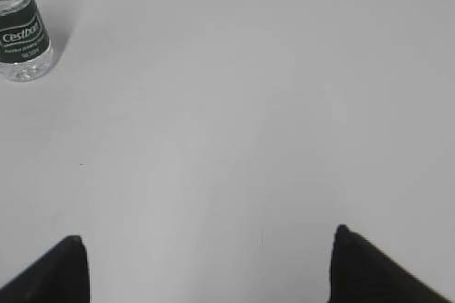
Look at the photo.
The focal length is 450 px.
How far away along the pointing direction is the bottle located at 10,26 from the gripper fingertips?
Approx. 12.7 inches
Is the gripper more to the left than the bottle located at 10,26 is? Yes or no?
No
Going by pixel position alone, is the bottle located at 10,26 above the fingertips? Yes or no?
Yes
